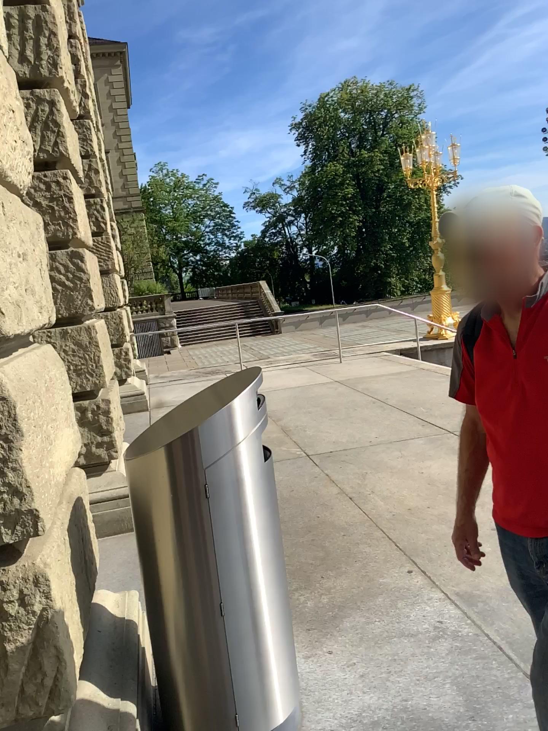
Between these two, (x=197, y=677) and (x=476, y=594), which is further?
(x=476, y=594)

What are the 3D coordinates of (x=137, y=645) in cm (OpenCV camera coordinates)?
(-50, 105, 222)

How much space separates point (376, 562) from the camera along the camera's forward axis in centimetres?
326

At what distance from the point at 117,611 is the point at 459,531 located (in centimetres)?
148

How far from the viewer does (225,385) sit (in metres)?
2.12

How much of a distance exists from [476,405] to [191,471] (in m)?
0.87

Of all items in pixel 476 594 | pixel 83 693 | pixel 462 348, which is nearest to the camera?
pixel 462 348

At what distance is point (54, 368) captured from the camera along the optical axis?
222 centimetres

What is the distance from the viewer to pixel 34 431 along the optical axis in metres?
1.82

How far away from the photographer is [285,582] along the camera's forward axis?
315 centimetres

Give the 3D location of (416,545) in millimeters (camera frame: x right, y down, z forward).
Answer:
(809, 1055, 3418)

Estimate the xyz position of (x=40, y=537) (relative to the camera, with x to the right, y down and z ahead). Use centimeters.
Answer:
(-64, 49, 168)

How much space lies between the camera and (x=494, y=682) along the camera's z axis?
7.36 feet

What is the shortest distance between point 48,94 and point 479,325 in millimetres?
3564

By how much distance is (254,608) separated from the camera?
77.8 inches

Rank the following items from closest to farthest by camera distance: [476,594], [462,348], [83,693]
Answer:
[462,348] < [83,693] < [476,594]

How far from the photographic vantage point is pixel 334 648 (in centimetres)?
256

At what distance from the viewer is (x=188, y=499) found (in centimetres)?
188

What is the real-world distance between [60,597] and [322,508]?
8.50ft

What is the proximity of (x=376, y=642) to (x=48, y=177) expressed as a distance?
3.33m

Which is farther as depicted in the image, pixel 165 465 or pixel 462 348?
pixel 165 465

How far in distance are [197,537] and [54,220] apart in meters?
2.84
